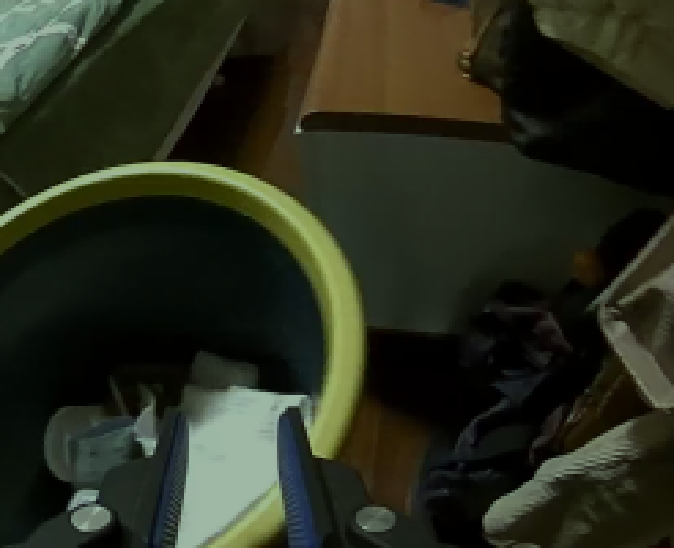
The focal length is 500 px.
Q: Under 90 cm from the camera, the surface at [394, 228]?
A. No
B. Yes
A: B.
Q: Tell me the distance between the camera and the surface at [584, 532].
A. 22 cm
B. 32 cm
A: B.
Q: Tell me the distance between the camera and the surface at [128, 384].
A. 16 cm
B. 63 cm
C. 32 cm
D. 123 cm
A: C.
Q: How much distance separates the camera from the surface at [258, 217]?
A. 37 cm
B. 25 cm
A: B.
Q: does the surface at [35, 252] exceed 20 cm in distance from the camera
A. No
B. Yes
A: B.
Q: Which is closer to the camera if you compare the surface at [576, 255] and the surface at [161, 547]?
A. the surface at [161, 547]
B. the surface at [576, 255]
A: A.
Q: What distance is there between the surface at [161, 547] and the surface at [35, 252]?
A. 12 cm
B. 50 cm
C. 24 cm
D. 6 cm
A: C.
